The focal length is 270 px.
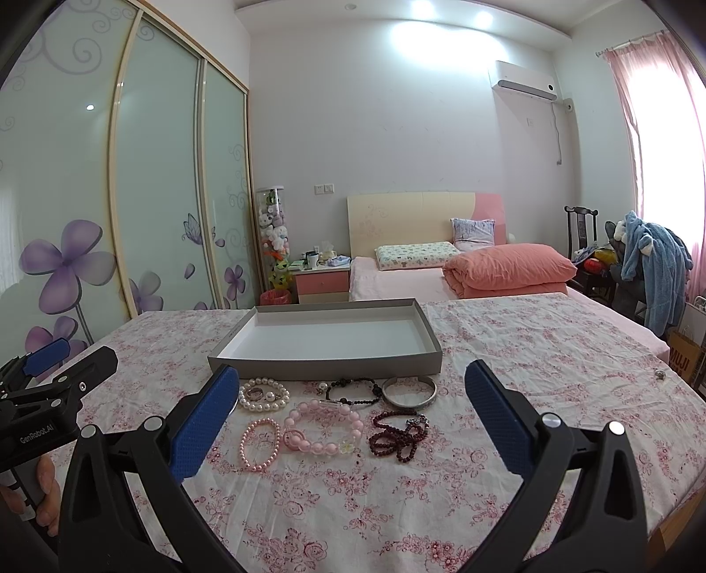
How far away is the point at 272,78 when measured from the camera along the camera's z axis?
2.00 metres

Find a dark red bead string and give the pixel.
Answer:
(400, 433)

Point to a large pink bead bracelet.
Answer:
(323, 426)

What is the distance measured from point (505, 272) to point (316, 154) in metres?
1.87

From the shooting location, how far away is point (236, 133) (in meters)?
1.94

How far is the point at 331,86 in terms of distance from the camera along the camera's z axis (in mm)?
2041

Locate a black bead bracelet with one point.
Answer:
(354, 390)

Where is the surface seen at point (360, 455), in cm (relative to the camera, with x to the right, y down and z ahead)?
(0.7, 15.9, 22.0)

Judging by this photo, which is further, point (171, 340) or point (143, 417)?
point (171, 340)

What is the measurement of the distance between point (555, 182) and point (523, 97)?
1007 millimetres

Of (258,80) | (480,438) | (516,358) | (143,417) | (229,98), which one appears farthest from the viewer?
(258,80)

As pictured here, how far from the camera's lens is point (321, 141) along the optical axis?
220.4 cm

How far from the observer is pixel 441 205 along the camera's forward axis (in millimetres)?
2270

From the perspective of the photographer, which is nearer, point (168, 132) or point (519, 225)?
point (168, 132)

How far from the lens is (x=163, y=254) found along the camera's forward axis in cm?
117.2

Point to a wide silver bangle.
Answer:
[409, 392]

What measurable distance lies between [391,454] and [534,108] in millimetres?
3338

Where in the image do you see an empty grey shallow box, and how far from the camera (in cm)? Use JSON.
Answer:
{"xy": [326, 367], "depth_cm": 33.0}

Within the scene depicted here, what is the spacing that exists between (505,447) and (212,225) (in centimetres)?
193.1

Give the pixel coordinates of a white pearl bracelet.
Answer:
(263, 393)

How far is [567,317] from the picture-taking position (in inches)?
16.61

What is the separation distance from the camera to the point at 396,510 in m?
0.16

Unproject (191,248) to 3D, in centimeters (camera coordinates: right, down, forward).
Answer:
(-97.9, -22.6, 144.1)
